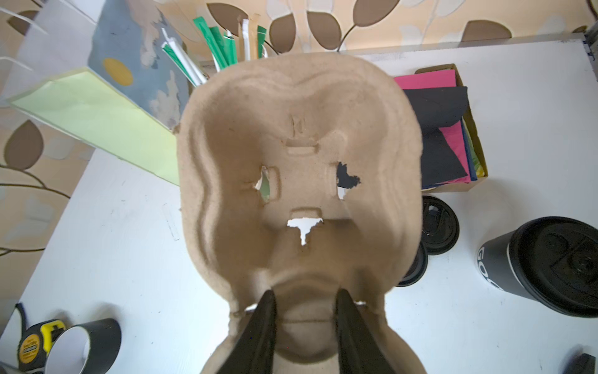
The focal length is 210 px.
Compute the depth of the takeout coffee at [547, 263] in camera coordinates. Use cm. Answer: 20.4cm
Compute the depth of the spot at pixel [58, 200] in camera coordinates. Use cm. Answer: 55.8cm
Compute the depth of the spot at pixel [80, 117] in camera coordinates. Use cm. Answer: 26.0cm
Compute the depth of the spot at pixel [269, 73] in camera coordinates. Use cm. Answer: 8.7cm
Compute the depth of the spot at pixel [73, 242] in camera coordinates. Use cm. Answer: 47.4cm
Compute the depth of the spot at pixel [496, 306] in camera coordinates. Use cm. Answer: 29.3cm
